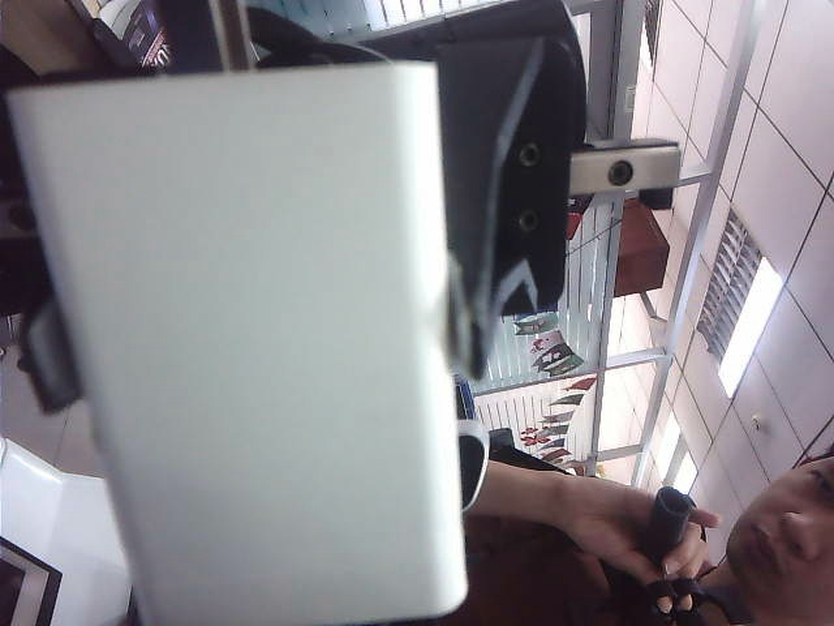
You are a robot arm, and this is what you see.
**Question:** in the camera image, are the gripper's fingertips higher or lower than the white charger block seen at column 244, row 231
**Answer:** lower

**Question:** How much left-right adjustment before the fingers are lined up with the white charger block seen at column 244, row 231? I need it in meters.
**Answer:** 0.010m left

